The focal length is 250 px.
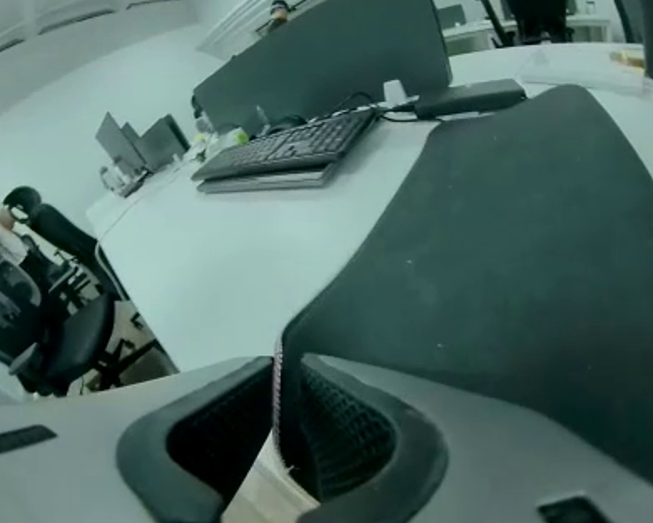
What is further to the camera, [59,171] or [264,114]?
[59,171]

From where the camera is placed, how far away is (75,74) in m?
1.77

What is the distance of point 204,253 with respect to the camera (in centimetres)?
31.7

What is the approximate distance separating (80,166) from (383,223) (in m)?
3.83

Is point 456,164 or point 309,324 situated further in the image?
point 456,164

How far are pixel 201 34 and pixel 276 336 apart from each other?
5247 millimetres

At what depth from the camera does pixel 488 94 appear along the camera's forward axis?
314 millimetres

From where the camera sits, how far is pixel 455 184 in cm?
22.5

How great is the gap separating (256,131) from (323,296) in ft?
2.34

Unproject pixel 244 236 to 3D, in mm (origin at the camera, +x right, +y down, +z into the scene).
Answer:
(-104, -31, 309)

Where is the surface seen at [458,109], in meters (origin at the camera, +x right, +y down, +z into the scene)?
(0.219, -0.236, 0.345)

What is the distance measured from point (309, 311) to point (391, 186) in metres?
0.17

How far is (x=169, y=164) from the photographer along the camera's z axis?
1212 mm

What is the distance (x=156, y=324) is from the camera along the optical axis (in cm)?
24.1

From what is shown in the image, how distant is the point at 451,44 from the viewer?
2.08 metres

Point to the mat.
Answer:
[545,244]

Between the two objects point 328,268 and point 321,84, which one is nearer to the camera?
point 328,268

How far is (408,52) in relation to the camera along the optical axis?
373 millimetres
